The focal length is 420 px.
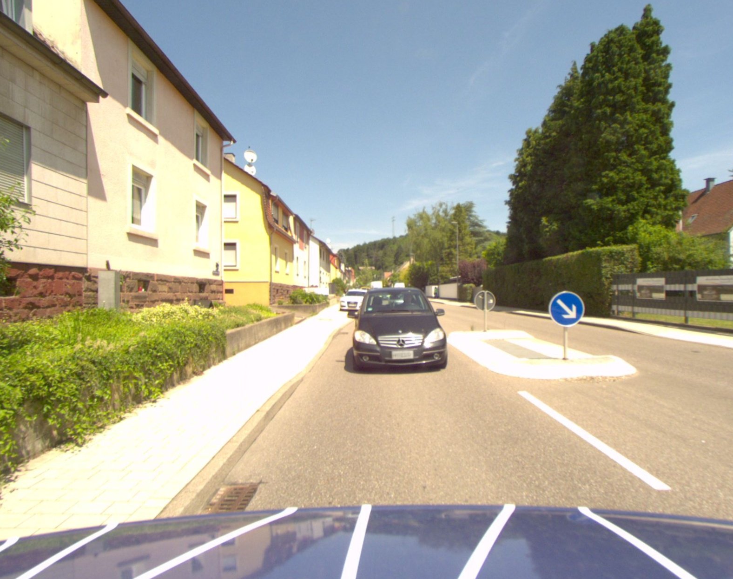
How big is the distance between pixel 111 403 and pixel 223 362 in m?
3.72

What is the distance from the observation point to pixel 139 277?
10724 mm

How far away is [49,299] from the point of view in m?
7.62

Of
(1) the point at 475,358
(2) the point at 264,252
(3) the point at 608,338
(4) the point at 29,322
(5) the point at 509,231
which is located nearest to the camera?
(4) the point at 29,322

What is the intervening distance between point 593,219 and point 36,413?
2159 centimetres

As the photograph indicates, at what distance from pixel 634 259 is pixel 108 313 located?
18.0m

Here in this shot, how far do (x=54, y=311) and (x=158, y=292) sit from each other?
3.80 meters

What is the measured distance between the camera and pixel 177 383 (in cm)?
630

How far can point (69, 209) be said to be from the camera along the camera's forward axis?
8.12 m

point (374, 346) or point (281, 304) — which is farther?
point (281, 304)

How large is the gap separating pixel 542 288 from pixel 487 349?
12930 mm

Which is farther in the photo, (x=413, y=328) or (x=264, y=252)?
(x=264, y=252)

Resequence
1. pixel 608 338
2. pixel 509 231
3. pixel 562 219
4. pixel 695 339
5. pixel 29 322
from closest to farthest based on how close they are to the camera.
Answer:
1. pixel 29 322
2. pixel 695 339
3. pixel 608 338
4. pixel 562 219
5. pixel 509 231

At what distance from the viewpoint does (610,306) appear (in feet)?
56.1

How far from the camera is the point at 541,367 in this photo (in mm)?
7704

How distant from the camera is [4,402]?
3.33 m

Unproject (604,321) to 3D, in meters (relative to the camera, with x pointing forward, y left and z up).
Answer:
(16.76, -9.45, -1.28)

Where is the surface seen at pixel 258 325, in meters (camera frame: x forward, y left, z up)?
(11.71, 2.99, -1.01)

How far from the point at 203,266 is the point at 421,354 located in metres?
9.79

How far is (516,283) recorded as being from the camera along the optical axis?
26.7 metres

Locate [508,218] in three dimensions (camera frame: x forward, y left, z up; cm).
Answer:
(3122, -1049, 524)

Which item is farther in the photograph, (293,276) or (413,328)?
(293,276)

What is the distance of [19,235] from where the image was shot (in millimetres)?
4547
